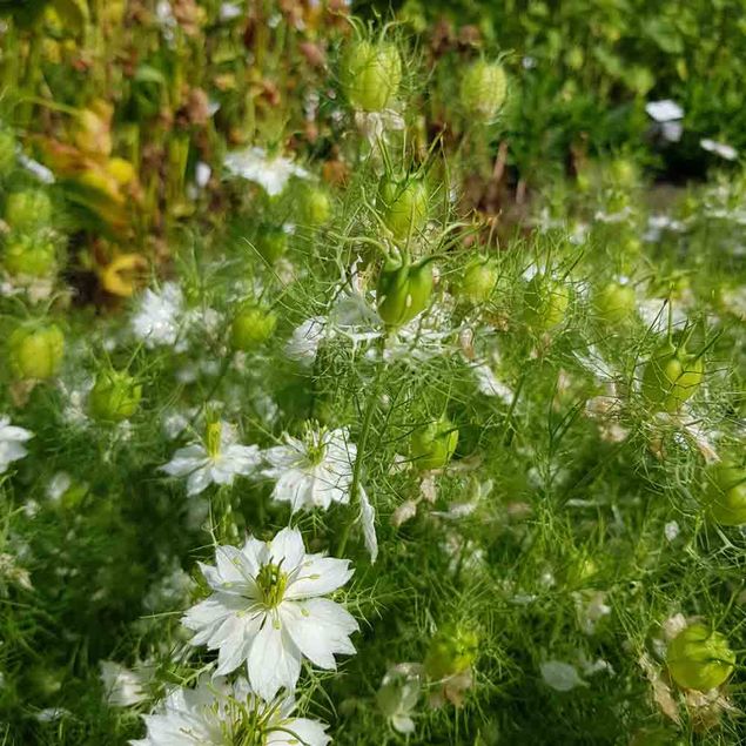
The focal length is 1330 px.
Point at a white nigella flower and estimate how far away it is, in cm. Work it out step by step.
Location: (274, 611)
Edge pixels: (185, 623), (344, 609)
Size in pixels = sqrt((344 - 185)**2 + (623 - 609)**2) = 160 px
Physical size ~ 4.1 cm
Depth = focal length * physical size / size in pixels = 1330 * 4.1 / 160 = 34.1 cm
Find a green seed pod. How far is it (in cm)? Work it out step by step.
Location: (370, 74)
Edge pixels: (368, 111), (371, 42)
Size in pixels = sqrt((371 - 368)**2 + (111 - 42)**2) = 69 px
Physical size ~ 2.2 cm
Depth = focal length * physical size / size in pixels = 1330 * 2.2 / 69 = 42.4 cm
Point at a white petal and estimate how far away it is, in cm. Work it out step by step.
Location: (273, 660)
Edge pixels: (270, 699), (274, 619)
Size in pixels = sqrt((274 - 270)**2 + (699 - 619)**2) = 80 px
Physical size ~ 2.0 cm
Depth = focal length * physical size / size in pixels = 1330 * 2.0 / 80 = 33.2 cm
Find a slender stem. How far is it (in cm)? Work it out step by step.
Location: (364, 442)
Edge pixels: (341, 555), (383, 336)
Size in pixels = sqrt((383 - 341)**2 + (555 - 336)**2) = 223 px
Physical size ~ 5.6 cm
Depth = focal length * physical size / size in pixels = 1330 * 5.6 / 223 = 33.4 cm
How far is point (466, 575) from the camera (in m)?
0.448
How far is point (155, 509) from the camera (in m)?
0.489
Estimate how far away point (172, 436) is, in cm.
48.8
